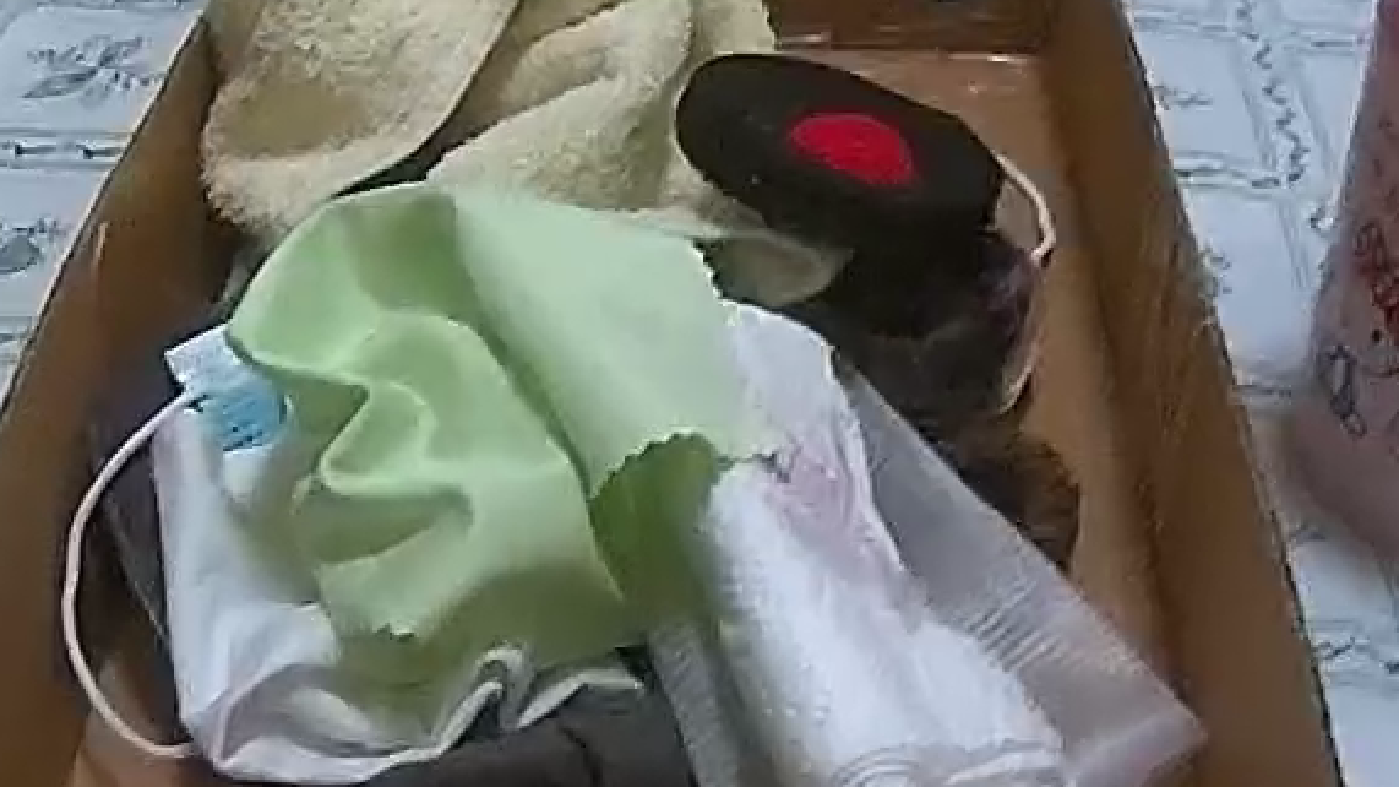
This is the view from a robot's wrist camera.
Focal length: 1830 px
Q: What is the camera-frame offset (left/right, up/down, forward/back) of the cream towel located at [496, 11] relative to the green cloth located at [510, 386]? Give it in centimeters. Count right and down and forward as positive.
A: [-2.9, -9.2, +11.1]
Q: The green cloth located at [510, 386] narrower than 16 cm? (Y/N)
A: Y
